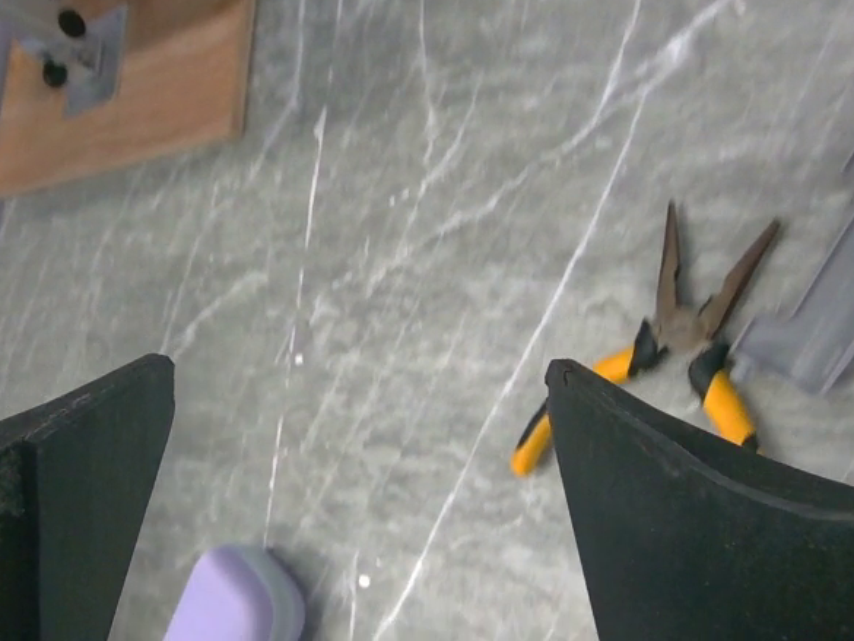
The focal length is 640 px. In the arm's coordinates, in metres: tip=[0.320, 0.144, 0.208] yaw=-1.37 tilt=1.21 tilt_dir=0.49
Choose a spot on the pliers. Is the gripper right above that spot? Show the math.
Pliers: pixel (672, 335)
Going straight down, the gripper lands at: (618, 407)
Error right in the image ≈ 0.030 m
Error up in the image ≈ 0.030 m
Image right, in the arm's axes = (cos(yaw), sin(yaw)) = (cos(-1.37), sin(-1.37)) = (0.199, -0.980)
Image up, in the arm's axes = (-sin(yaw), cos(yaw)) = (0.980, 0.199)
Move = error right × image right + error up × image up = 0.030 × (0.199, -0.980) + 0.030 × (0.980, 0.199) = (0.035, -0.023) m
New position = tip + move = (0.320, 0.144) + (0.035, -0.023) = (0.355, 0.121) m
Distance to move = √(0.035² + (-0.023)²) = 0.042 m
Lined up (within 0.02 m)? 0.042 ≥ 0.02, so no
